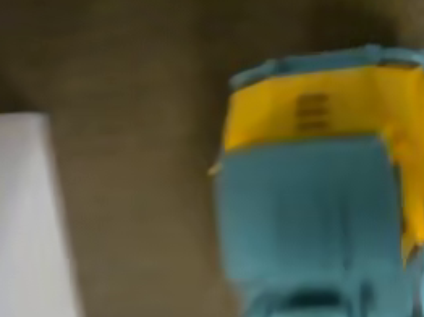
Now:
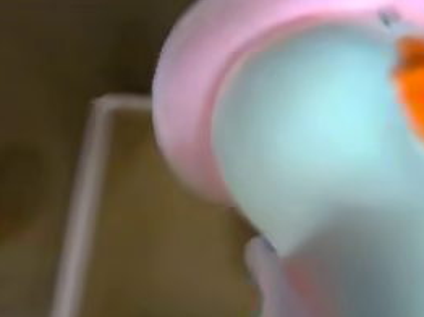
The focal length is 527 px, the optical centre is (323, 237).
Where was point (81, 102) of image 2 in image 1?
out of view
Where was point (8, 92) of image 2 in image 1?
out of view
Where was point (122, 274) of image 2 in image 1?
out of view
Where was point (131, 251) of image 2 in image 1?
out of view
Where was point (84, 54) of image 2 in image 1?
out of view
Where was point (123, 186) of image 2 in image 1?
out of view
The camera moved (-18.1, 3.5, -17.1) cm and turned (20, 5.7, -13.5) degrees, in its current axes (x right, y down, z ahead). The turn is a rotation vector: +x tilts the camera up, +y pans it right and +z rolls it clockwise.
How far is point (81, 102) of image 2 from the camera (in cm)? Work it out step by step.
Same point in image 1: out of view, so can't triangulate
Estimated depth ≈ 41.3 cm
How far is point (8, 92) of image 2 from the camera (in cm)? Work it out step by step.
Same point in image 1: out of view, so can't triangulate
Estimated depth ≈ 42.3 cm
